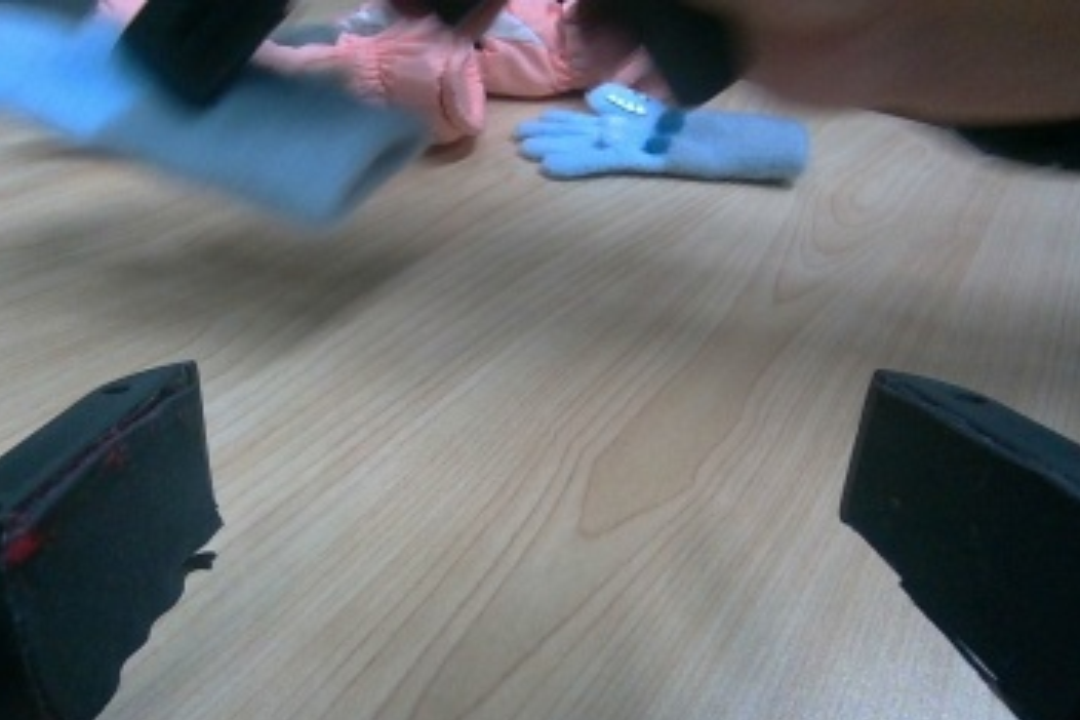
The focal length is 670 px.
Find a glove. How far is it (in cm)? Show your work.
Pixel: (638, 136)
Edge pixels: (518, 129), (804, 134)
Size in pixels = sqrt((804 - 518)^2 + (134 - 129)^2) = 286 px
True size ≈ 13.2 cm
Depth = focal length * true size / size in pixels = 670 * 13.2 / 286 = 30.9 cm
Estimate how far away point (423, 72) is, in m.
0.28
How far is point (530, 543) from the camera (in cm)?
15.1
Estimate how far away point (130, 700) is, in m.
0.12
